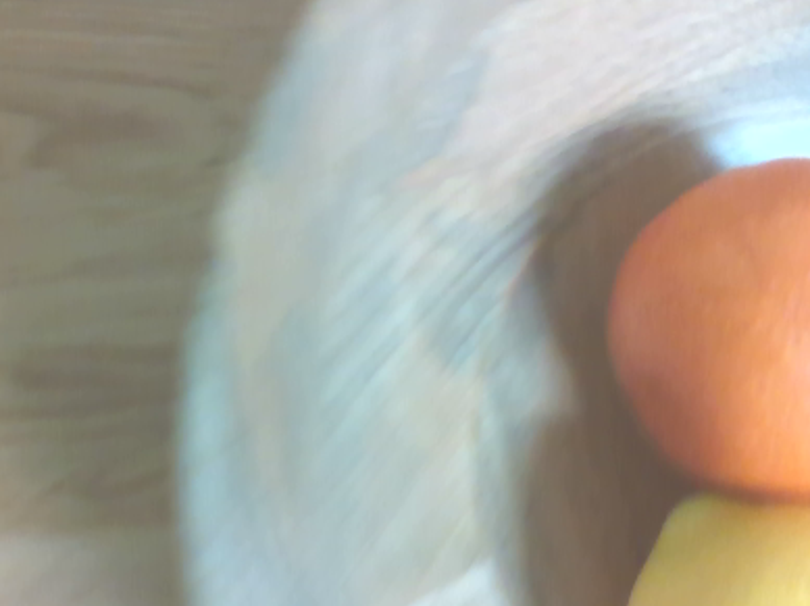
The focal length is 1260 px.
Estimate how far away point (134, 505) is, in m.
0.344
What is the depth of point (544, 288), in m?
0.343
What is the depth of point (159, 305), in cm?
35.5
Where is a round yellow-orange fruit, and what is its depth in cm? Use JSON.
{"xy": [769, 296], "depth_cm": 28.4}
